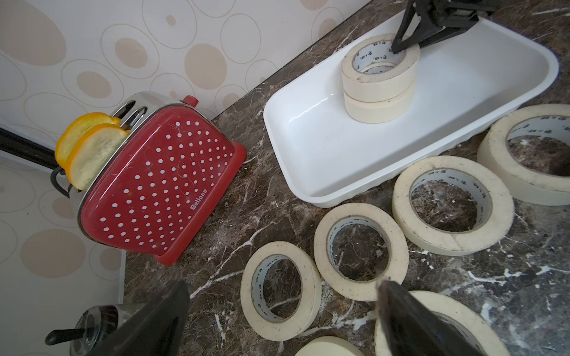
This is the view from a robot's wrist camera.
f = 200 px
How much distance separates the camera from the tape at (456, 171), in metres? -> Depth: 0.254m.
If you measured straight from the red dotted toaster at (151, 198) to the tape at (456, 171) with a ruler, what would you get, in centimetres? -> About 44.0cm, straight-line.
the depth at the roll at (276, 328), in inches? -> 10.2in or so.
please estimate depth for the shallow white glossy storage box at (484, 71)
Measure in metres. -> 0.307m, roughly.
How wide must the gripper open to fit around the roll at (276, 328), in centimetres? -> About 11.9cm.
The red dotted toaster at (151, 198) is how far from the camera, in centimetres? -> Its depth is about 32.2cm.
